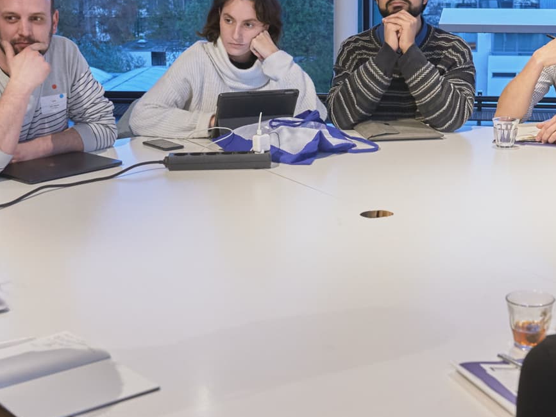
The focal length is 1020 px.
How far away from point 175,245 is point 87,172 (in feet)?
2.56

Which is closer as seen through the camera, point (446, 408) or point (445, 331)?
point (446, 408)

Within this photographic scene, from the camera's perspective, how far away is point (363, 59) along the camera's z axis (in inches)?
147

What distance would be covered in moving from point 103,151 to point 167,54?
134 inches

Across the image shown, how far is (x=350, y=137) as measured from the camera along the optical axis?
3352mm

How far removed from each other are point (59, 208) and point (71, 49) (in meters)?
0.91

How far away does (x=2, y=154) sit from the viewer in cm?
290

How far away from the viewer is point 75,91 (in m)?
3.37

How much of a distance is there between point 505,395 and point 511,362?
122 millimetres

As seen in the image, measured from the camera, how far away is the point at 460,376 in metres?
1.63

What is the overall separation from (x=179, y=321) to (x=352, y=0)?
432cm

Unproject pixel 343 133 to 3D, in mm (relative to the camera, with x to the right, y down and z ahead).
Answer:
(218, -250, 3382)

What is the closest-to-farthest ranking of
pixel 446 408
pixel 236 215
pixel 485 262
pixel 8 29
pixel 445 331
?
pixel 446 408 → pixel 445 331 → pixel 485 262 → pixel 236 215 → pixel 8 29

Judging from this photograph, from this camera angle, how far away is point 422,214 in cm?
255

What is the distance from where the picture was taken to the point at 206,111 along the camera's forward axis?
361 cm

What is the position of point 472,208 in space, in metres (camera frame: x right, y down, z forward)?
(0.50, 0.00, 2.60)

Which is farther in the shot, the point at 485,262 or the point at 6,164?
the point at 6,164

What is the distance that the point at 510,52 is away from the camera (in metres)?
6.41

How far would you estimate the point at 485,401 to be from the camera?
5.06 ft

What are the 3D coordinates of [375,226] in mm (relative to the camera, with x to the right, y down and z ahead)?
(238, 43, 2472)

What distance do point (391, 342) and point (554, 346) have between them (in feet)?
1.90

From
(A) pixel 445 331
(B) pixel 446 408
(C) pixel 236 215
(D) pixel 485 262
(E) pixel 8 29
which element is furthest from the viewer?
(E) pixel 8 29

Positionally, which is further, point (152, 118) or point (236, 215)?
point (152, 118)
